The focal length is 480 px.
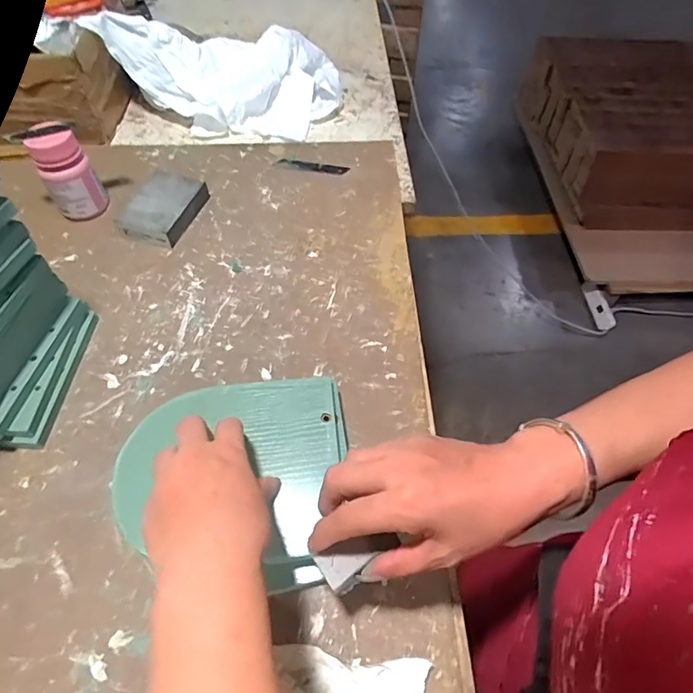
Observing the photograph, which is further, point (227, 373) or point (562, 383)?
point (562, 383)

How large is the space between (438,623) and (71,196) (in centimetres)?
59.4

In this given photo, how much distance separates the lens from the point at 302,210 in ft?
2.04

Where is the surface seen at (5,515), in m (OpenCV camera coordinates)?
(-0.281, 0.139, 0.399)

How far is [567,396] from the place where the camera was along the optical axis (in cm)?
145.2

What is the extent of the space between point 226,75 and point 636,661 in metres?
0.86

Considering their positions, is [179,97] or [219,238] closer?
[219,238]

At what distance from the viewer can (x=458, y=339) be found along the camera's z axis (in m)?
1.77

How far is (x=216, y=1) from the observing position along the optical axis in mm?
1048

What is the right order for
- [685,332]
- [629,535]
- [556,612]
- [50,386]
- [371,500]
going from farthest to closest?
[685,332], [50,386], [371,500], [556,612], [629,535]

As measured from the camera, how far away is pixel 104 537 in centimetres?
38.8

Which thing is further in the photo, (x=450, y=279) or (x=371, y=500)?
(x=450, y=279)

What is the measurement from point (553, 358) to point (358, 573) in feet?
4.51

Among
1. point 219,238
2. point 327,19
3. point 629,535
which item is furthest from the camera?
point 327,19

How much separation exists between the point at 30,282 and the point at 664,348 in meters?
1.77

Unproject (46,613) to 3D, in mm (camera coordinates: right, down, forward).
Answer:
(-222, 197, 357)

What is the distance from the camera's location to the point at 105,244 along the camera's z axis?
585mm

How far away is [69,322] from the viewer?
0.48m

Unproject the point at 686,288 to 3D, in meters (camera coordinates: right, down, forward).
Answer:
(1.137, -0.195, 1.619)

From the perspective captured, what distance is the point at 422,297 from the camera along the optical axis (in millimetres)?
1818

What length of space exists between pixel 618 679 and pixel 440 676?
0.21 meters

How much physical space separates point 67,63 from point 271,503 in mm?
655

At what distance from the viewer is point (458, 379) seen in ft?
4.98
